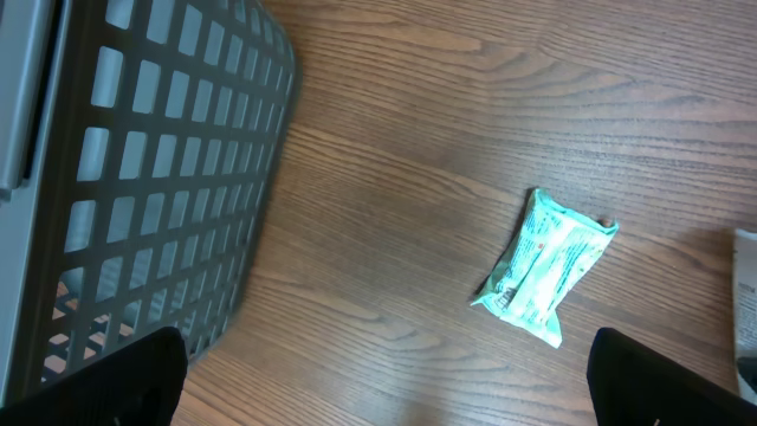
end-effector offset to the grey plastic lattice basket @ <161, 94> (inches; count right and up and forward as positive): (-4.6, 1.6, 5.6)
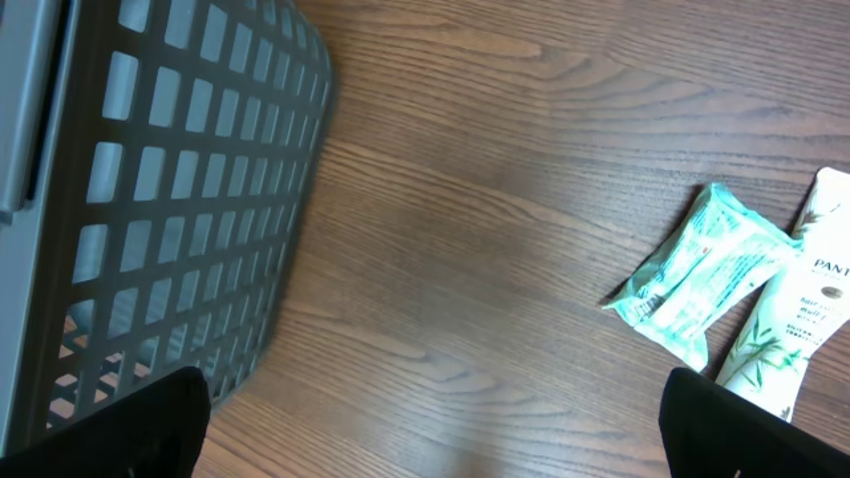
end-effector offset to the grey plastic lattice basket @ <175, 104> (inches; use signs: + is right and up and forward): (-4.6, 1.6, 5.4)
